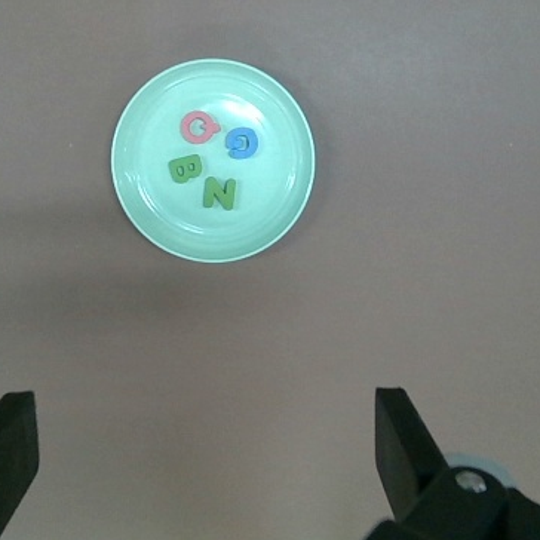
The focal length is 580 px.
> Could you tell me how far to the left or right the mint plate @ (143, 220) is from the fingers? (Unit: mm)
Estimate: 85 mm left.
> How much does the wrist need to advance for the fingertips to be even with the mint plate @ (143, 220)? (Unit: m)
0.409 m in the pointing direction.
